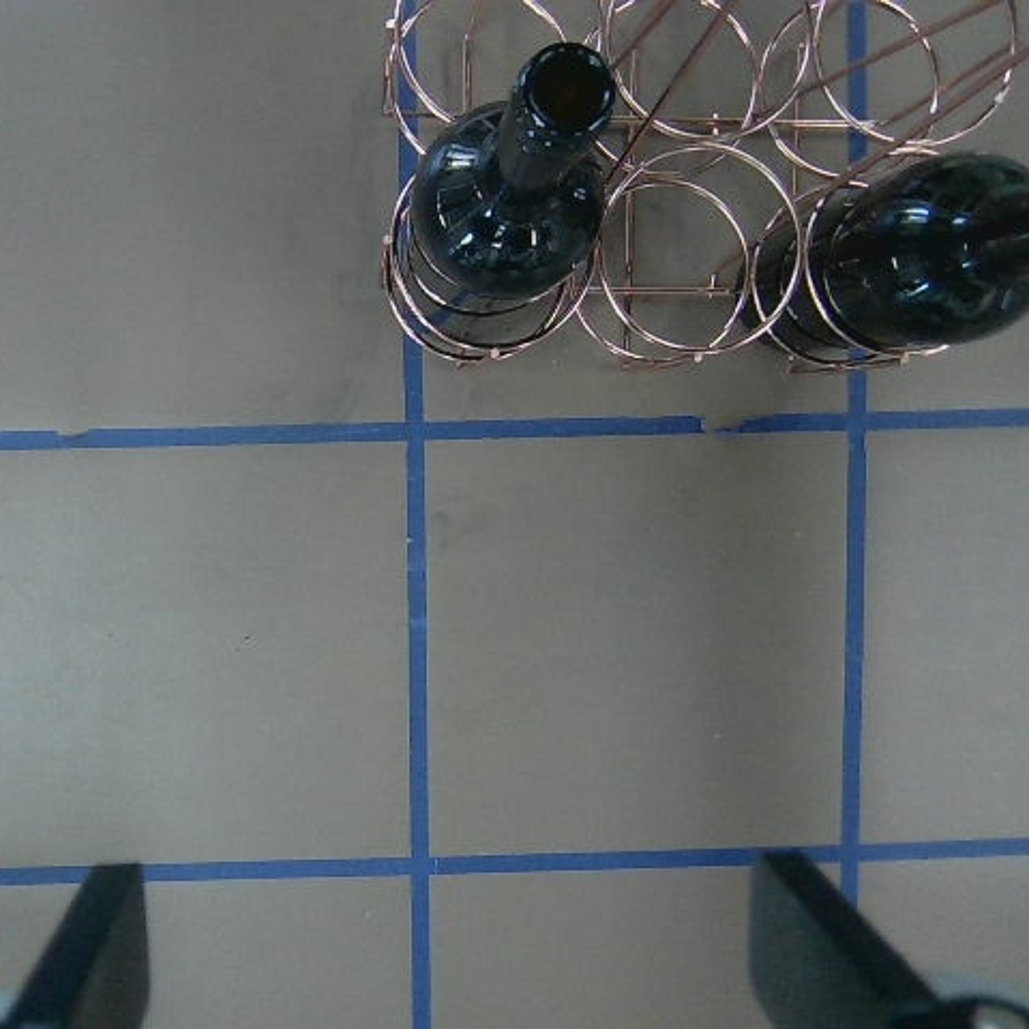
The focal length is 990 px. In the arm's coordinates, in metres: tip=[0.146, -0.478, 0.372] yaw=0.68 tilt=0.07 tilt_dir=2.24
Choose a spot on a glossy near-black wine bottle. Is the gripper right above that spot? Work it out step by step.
Glossy near-black wine bottle: at (927, 258)
Going straight down, the gripper lands at: (392, 608)
Offset right in the image ≈ 0.192 m
Offset up in the image ≈ 0.145 m
Image right, in the arm's axes = (cos(yaw), sin(yaw)) = (cos(0.68), sin(0.68)) = (0.778, 0.629)
Image up, in the arm's axes = (-sin(yaw), cos(yaw)) = (-0.629, 0.778)
Move = offset right * image right + offset up * image up = 0.192 * (0.778, 0.629) + 0.145 * (-0.629, 0.778) = (0.058, 0.234) m
Goal = tip + move = (0.146, -0.478) + (0.058, 0.234) = (0.204, -0.244) m
Distance to move = sqrt(0.058^2 + 0.234^2) = 0.241 m
Lined up (within 0.02 m)? 0.241 >= 0.02, so no
